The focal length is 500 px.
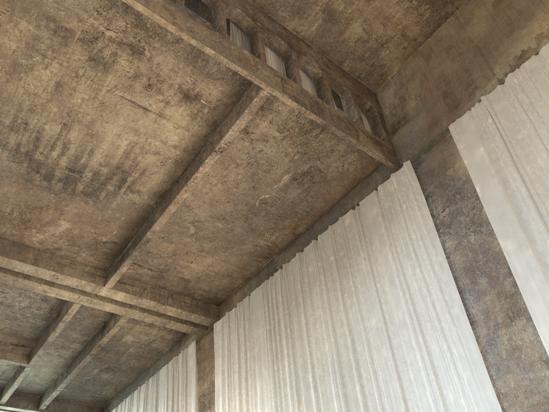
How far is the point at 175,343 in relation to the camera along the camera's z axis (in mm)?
16695

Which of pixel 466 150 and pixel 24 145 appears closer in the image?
pixel 466 150

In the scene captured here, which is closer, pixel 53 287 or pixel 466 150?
pixel 466 150

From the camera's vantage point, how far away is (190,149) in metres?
10.8

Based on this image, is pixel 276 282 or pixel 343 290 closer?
pixel 343 290

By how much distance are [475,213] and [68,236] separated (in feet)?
30.8

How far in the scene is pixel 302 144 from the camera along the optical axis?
35.8ft

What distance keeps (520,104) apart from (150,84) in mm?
6568

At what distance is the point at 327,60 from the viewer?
1193cm

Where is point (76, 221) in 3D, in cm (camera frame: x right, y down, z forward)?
(-476, 38, 1201)

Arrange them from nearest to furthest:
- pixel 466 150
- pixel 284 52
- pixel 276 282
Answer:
pixel 466 150
pixel 284 52
pixel 276 282

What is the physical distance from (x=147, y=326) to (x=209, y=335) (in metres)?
2.23

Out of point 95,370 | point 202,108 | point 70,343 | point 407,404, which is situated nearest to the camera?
point 407,404

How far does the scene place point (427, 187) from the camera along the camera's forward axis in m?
10.1

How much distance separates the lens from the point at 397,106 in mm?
11892

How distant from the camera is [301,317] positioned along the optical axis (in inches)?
450

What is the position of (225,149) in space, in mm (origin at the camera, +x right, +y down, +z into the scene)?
(-1047, -1177, 10839)

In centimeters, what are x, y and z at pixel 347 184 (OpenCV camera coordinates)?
(172, -50, 1188)

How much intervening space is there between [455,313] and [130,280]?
29.7 feet

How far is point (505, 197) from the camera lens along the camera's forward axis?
27.2 ft

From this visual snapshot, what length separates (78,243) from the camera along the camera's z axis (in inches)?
495

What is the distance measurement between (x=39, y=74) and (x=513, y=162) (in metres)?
8.35

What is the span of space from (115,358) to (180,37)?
1224 centimetres
